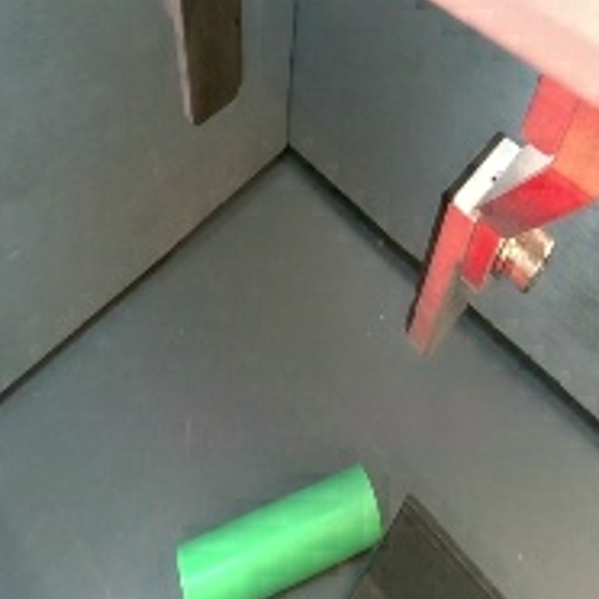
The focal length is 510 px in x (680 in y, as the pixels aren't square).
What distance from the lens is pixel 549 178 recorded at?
0.101m

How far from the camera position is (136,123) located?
33.7cm

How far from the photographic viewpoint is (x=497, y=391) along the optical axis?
1.061 feet

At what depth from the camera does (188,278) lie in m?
0.353

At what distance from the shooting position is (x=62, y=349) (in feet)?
1.058

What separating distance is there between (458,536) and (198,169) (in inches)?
9.76

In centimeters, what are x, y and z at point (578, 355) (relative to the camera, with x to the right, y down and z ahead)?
(16.9, 2.6, 31.2)

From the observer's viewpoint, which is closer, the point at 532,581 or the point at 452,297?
the point at 452,297

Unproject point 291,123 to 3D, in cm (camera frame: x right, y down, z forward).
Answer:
(-0.7, -10.6, 40.6)

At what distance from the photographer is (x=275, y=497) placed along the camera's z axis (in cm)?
28.6

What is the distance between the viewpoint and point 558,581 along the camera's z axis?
10.73 inches

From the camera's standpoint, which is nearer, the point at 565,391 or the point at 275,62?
the point at 565,391

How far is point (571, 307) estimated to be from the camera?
1.031ft

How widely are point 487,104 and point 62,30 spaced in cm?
27.7

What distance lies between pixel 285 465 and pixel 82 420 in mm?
125

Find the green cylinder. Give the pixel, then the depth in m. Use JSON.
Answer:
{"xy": [278, 549], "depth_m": 0.244}

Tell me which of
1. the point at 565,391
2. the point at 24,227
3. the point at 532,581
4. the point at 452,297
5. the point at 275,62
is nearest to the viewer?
the point at 452,297

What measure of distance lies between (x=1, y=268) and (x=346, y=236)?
0.231 meters
